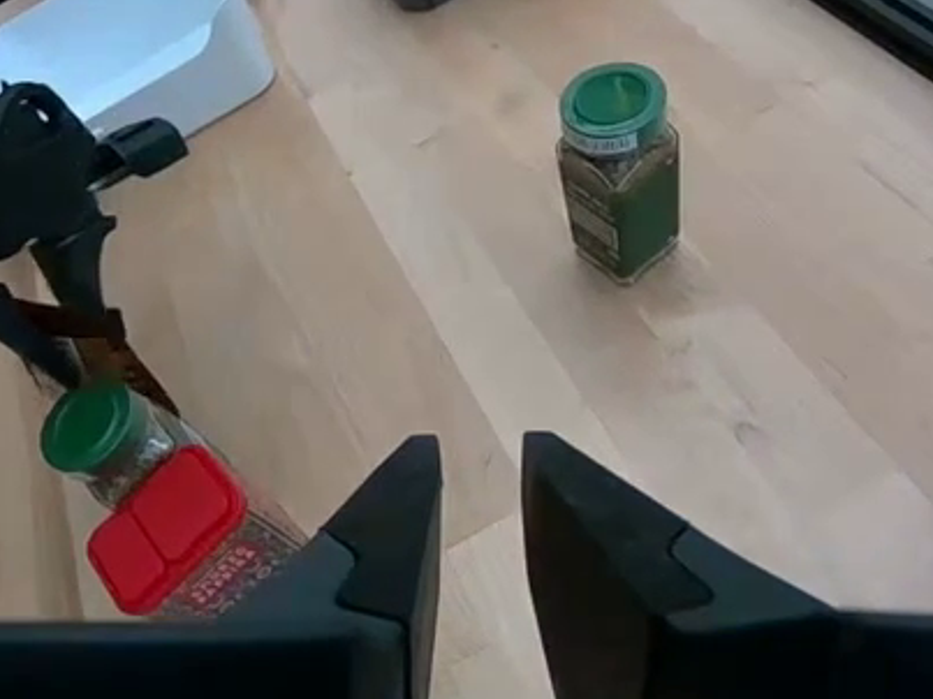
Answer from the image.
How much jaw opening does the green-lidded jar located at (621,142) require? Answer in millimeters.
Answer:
51mm
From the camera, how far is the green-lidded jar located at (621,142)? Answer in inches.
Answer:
12.2in
